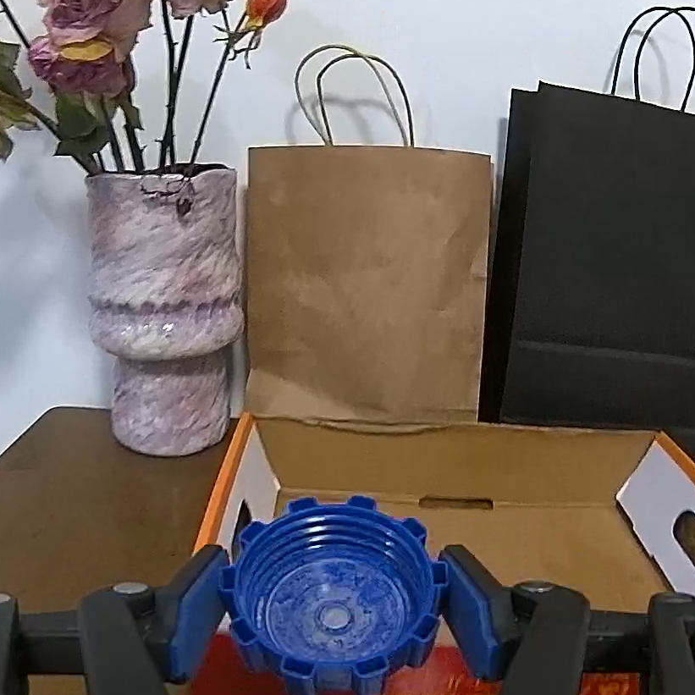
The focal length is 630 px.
Input: How far are the brown paper carrier bag seen at (365, 242) and the blue toothed cap seen at (332, 593) from each other (cm)?
Output: 40.6cm
Input: Determine the physical width of the blue toothed cap seen at (332, 593). Answer in cm.
Output: 4.9cm
Input: So how far away from us is the brown paper carrier bag seen at (365, 242) in this picture (cm)?
Output: 50.9cm
